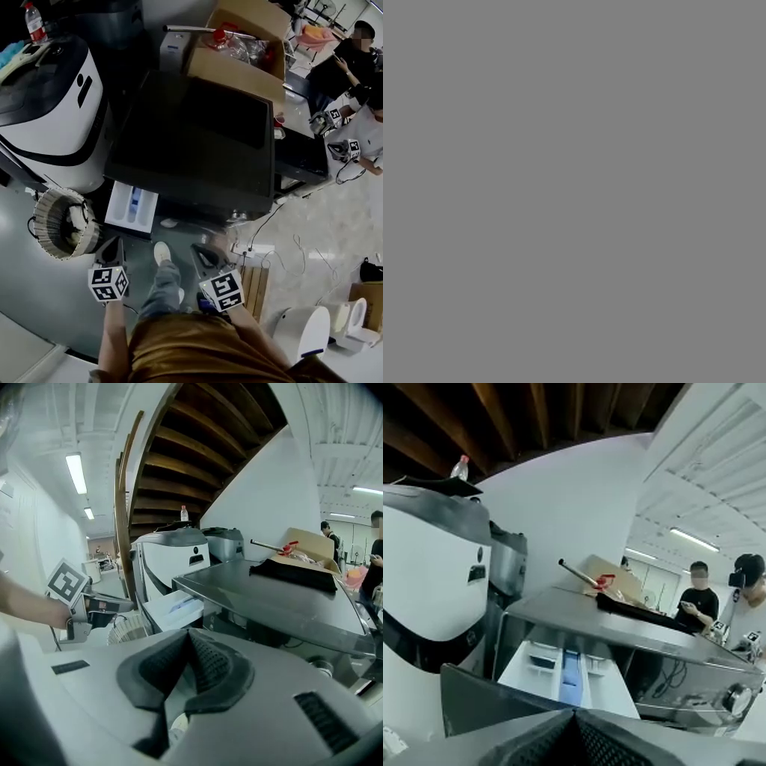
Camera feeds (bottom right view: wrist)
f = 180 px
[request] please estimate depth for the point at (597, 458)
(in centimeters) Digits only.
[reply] 161.2
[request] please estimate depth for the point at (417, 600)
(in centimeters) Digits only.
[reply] 35.6
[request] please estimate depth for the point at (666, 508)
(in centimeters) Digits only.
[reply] 315.6
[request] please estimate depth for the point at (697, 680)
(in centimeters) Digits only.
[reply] 24.2
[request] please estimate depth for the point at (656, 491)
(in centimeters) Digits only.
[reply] 276.8
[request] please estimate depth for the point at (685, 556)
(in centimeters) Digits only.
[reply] 471.1
